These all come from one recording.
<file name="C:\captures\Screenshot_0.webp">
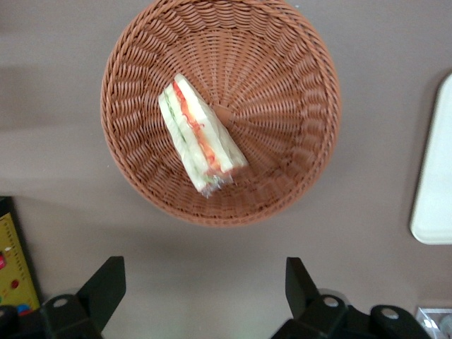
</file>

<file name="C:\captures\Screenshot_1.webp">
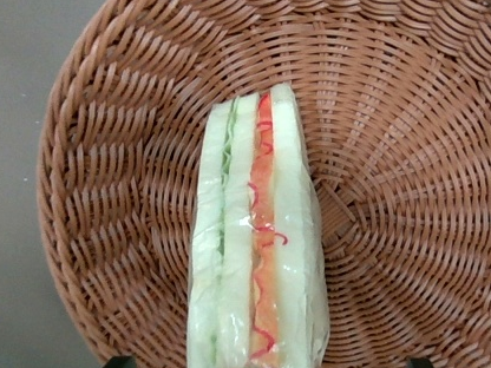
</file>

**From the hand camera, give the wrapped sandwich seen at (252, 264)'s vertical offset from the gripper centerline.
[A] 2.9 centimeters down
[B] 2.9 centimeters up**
B

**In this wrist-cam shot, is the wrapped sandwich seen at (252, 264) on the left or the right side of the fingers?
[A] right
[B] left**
B

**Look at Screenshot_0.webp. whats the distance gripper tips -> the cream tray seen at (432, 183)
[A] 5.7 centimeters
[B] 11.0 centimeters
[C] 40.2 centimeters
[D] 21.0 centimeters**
C

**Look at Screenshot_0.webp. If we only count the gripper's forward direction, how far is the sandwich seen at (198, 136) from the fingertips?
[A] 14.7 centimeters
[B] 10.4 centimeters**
A

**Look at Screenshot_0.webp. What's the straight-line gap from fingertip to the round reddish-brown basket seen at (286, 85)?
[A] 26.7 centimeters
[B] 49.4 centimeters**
A

